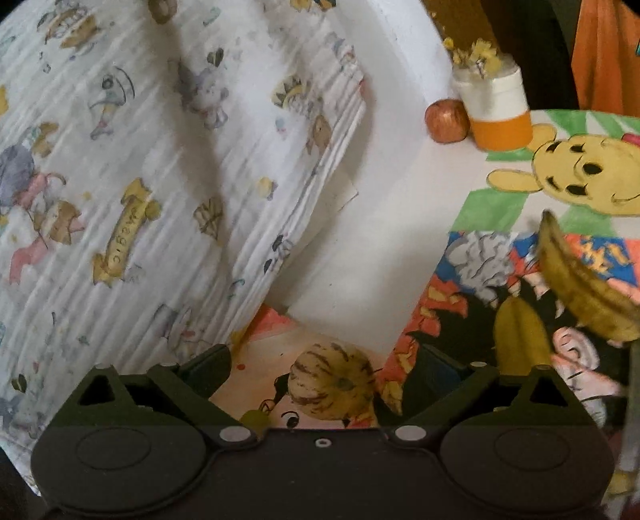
**I wonder if the striped fruit at (332, 386) is further away from the camera than the reddish round fruit at (446, 120).
(A) No
(B) Yes**
A

**Find the depth of the green fruit at (256, 418).
(A) 401 mm
(B) 196 mm
(C) 819 mm**
B

**distance from camera to the orange-and-white jar at (496, 108)?
(A) 243 mm
(B) 635 mm
(C) 393 mm**
A

**Which sits further from the lens, the spot at pixel (566, 245) or the spot at pixel (300, 286)?
(A) the spot at pixel (566, 245)
(B) the spot at pixel (300, 286)**
B

**Which is further off, the spot at pixel (256, 347) or the spot at pixel (461, 133)?
(A) the spot at pixel (256, 347)
(B) the spot at pixel (461, 133)**
B

**How far does the camera sit from the spot at pixel (396, 115)?
(A) 239 mm
(B) 346 mm
(C) 114 mm
(D) 165 mm**
B

**Determine the additional camera distance of the spot at pixel (383, 140) over the spot at pixel (445, 218).
(A) 36 mm
(B) 75 mm**
B

